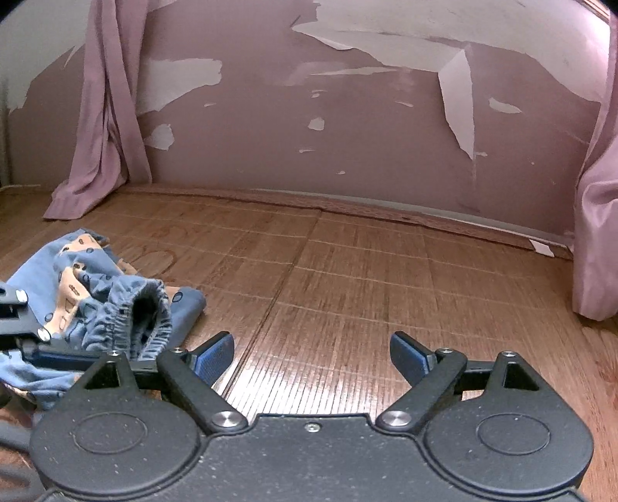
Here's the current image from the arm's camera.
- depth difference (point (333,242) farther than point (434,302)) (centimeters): 9.2
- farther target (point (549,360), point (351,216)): point (351,216)
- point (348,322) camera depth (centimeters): 25.7
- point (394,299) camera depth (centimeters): 28.7
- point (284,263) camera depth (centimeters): 33.0
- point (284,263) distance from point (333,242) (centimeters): 8.0
